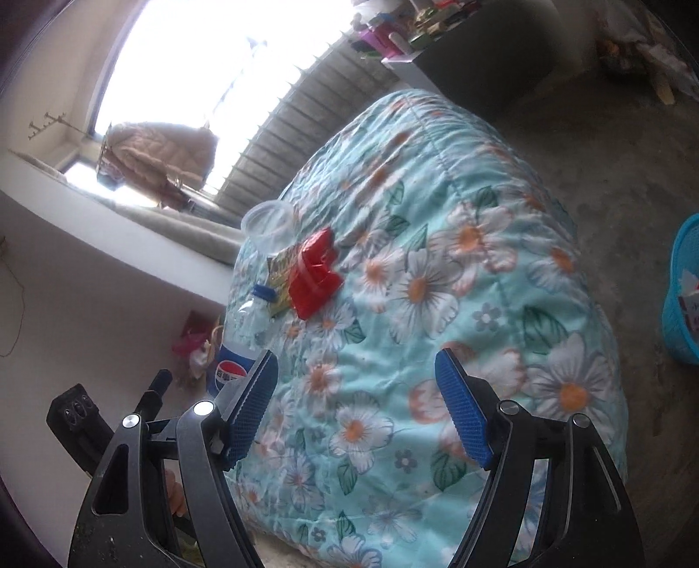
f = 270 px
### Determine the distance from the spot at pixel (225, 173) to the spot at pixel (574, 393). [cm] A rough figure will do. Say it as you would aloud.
Two hundred sixty-three centimetres

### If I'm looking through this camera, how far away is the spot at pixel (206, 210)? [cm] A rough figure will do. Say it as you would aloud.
One hundred seventy-one centimetres

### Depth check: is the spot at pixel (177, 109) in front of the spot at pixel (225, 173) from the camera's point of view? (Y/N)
Y

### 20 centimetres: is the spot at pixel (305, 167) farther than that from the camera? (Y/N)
Y

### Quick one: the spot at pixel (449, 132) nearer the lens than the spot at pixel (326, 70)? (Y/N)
Y

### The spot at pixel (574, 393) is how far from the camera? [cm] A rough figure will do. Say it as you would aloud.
Ten centimetres

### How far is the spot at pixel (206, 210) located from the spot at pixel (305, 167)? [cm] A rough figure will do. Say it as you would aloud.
One hundred sixty-three centimetres

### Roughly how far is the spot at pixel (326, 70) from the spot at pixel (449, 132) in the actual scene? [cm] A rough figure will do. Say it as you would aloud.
Two hundred six centimetres

